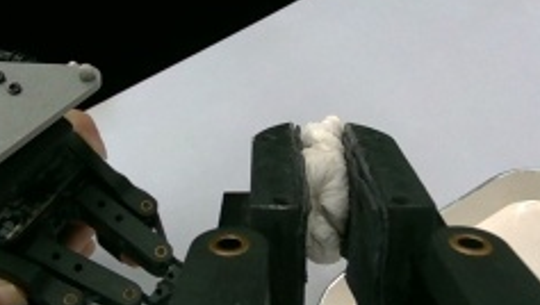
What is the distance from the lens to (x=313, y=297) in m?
0.271

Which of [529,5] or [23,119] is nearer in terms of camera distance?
[23,119]

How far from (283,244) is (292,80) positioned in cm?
35.4

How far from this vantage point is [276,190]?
0.082 m

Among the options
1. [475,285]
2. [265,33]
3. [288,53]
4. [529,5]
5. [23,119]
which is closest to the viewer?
[475,285]

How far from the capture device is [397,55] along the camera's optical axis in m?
0.396

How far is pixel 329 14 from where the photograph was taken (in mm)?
483

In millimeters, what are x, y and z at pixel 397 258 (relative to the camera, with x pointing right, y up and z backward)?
(20, -16, -77)

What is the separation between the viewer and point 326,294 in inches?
9.77

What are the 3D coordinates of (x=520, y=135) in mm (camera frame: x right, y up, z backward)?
(152, 10, -297)

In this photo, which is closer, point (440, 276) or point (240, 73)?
point (440, 276)

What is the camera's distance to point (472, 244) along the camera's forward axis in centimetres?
7.1

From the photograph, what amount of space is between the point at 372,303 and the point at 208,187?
28.9cm

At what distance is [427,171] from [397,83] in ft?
0.314

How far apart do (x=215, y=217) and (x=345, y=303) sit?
11.9cm

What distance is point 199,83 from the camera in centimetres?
47.6

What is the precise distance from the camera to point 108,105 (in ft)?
1.667

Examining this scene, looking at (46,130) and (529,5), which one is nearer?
(46,130)

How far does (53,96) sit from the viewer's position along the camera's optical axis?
17.3cm

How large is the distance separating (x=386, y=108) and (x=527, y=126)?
9.4cm

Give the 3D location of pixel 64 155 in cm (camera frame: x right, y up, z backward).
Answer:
(-8.8, -0.1, -21.3)

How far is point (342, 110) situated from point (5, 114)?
0.252m

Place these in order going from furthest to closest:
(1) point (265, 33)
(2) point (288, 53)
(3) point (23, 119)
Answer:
(1) point (265, 33)
(2) point (288, 53)
(3) point (23, 119)
